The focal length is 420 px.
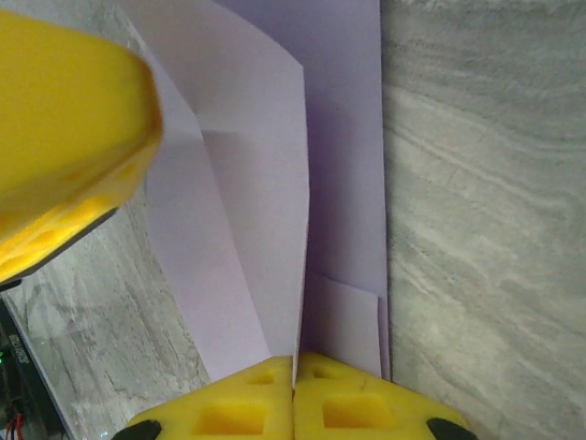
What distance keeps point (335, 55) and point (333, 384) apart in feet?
0.20

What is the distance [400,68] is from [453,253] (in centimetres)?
3.3

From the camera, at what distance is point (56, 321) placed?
26.5 cm

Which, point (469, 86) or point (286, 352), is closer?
point (469, 86)

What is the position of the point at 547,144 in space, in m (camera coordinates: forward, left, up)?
(0.058, -0.035, 0.011)

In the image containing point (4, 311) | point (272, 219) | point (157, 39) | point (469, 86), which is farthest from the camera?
point (4, 311)

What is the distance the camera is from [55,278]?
0.841ft

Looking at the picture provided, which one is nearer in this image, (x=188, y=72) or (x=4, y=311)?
(x=188, y=72)

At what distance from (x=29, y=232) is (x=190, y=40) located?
6.6cm

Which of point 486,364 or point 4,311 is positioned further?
point 4,311

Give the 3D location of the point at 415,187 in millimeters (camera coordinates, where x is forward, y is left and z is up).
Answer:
(73, -21, 6)

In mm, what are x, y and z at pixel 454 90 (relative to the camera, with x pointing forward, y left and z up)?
(67, -26, 21)

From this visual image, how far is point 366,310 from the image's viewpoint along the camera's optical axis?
8.2 cm

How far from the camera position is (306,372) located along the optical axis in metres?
0.08

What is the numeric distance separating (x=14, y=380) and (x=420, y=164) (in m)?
0.38

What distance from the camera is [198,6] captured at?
10.8 cm

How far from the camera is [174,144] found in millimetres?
128

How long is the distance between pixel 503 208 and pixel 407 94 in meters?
0.03

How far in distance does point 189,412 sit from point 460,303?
0.05 metres

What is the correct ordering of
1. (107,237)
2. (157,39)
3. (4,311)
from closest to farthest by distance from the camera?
(157,39) < (107,237) < (4,311)

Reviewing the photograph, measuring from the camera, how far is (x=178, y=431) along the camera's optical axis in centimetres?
6.2

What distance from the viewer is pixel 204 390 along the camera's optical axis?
0.245 ft

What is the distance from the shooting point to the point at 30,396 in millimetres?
309
